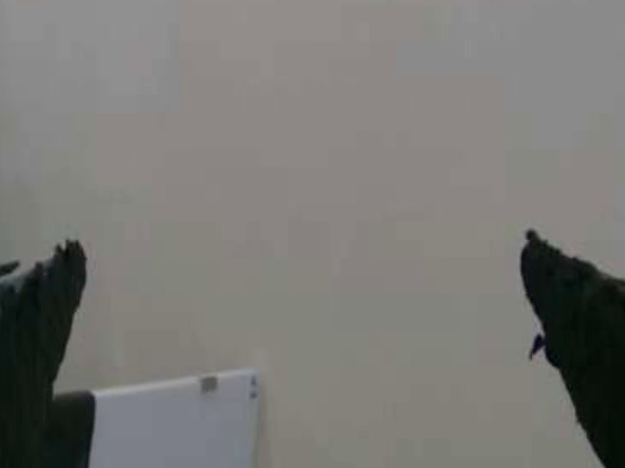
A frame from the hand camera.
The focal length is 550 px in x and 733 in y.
In terms of distance to the camera, between point (191, 8) and point (337, 22) the larger belongs to point (191, 8).
In terms of distance to the camera, between point (170, 328) and point (316, 312) the larger belongs to point (170, 328).
In terms of distance to the camera, between point (277, 51) and point (446, 143) the larger belongs to point (277, 51).
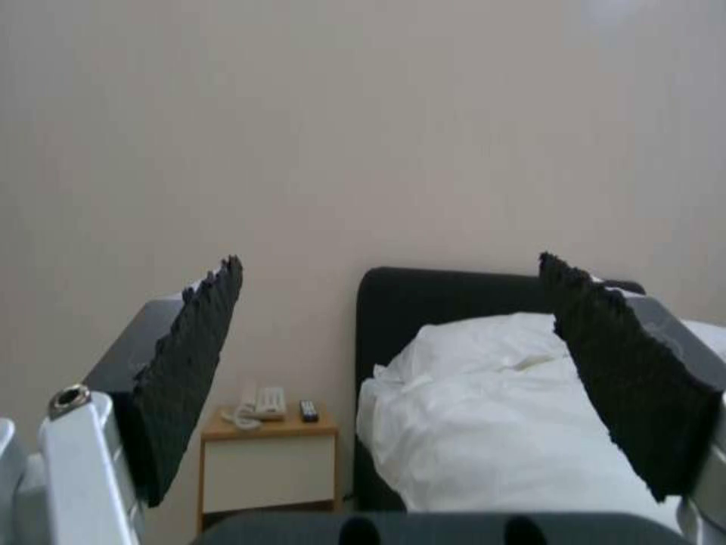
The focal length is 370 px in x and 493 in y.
In terms of distance to the camera, between point (277, 337) and point (615, 468) the larger belongs to point (277, 337).
In terms of distance to the camera, between point (538, 294) and point (66, 68) the larger belongs to point (538, 294).
In terms of distance to the camera, between point (558, 160) and point (230, 387) the larger belongs to point (558, 160).
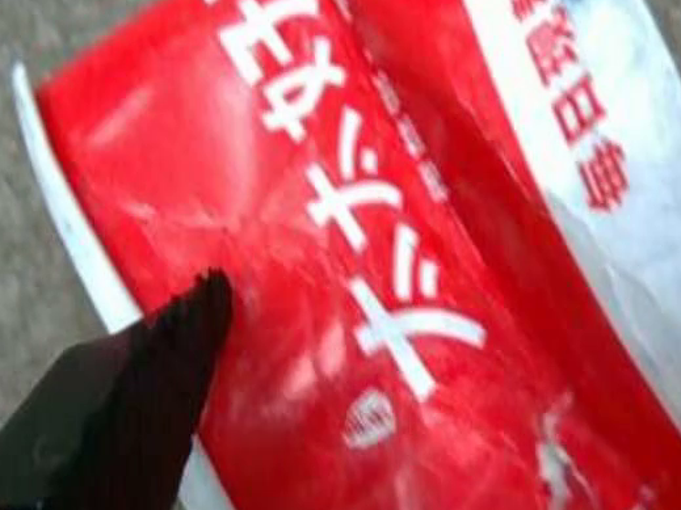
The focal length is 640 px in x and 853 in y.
In terms of distance to the camera, between point (598, 110) and point (64, 488) the larger belongs to point (598, 110).
In terms of distance to the camera, between point (679, 213) and point (20, 67) the larger belongs to point (20, 67).
